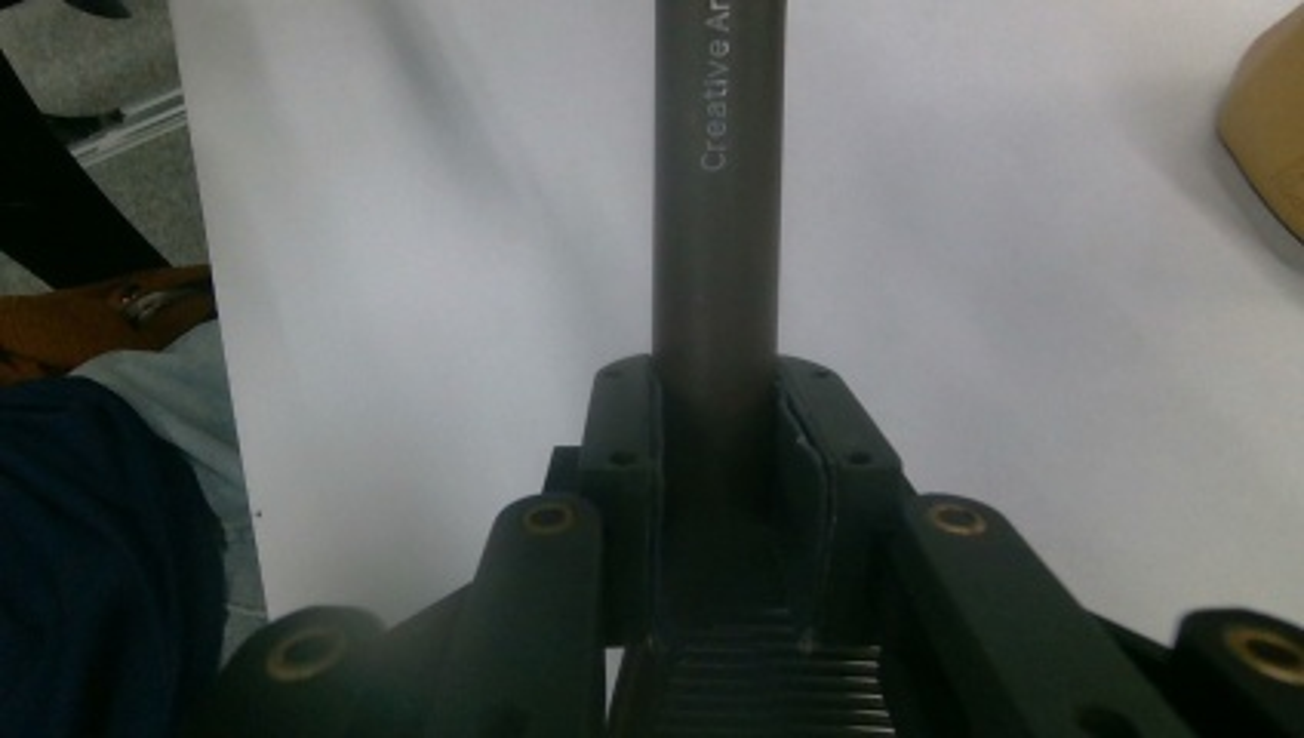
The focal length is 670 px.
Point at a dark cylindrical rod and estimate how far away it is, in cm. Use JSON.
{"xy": [718, 35], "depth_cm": 7.3}
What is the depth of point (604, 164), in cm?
22.3
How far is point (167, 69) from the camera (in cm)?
115.7
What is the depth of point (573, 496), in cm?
7.1
